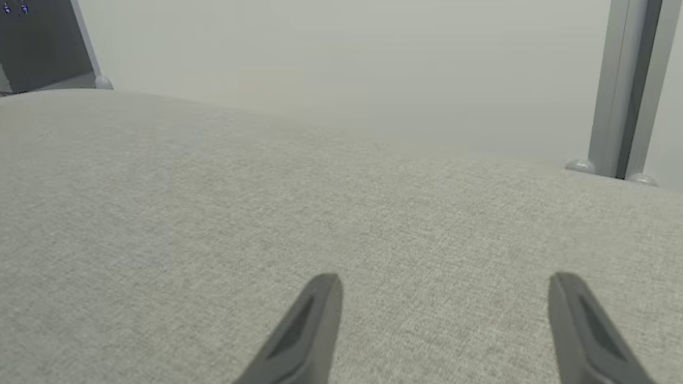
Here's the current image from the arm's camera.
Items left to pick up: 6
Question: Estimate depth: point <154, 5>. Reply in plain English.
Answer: It's about 0.996 m away.

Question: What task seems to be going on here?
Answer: Unclear; the open gripper holds nothing visible

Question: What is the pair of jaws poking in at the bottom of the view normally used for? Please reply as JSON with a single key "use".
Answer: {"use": "gripping and picking up objects"}

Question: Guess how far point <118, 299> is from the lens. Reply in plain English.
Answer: It's 0.202 m away.

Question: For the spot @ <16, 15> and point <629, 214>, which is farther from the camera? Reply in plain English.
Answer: The spot @ <16, 15> is farther.

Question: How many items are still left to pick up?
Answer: 6 items

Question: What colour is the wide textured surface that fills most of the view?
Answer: The textured surface is light grey.

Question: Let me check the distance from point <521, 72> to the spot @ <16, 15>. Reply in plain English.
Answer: It's about 1.816 m.

